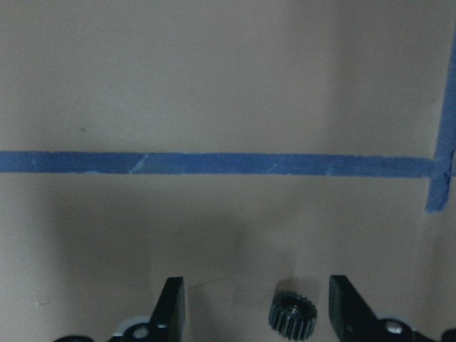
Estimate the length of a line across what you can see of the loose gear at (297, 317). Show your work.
Real span ≈ 2.2 cm
Endpoints: (270, 309), (315, 323)
Span in the image = √((315 - 270)² + (323 - 309)²) = 47 px
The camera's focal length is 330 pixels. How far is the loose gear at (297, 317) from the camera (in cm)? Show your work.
Depth = focal length · real span / span in the image = 330 · 2.2 / 47 = 15.4 cm
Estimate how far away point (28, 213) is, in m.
0.156
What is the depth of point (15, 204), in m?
0.155
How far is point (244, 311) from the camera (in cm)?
16.9
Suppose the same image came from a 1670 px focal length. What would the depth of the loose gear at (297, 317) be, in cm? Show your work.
Depth = focal length · real span / span in the image = 1670 · 2.2 / 47 = 78.2 cm
